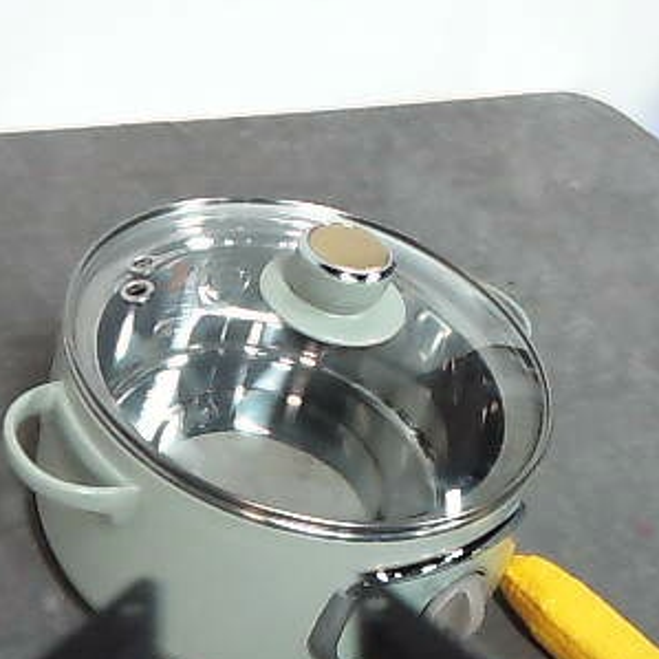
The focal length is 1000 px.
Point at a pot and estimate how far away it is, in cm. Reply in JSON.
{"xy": [292, 415], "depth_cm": 59.1}
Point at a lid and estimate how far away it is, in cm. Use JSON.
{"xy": [404, 415], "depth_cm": 56.0}
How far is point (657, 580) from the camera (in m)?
0.607
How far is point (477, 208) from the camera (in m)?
0.891
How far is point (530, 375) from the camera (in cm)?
51.0
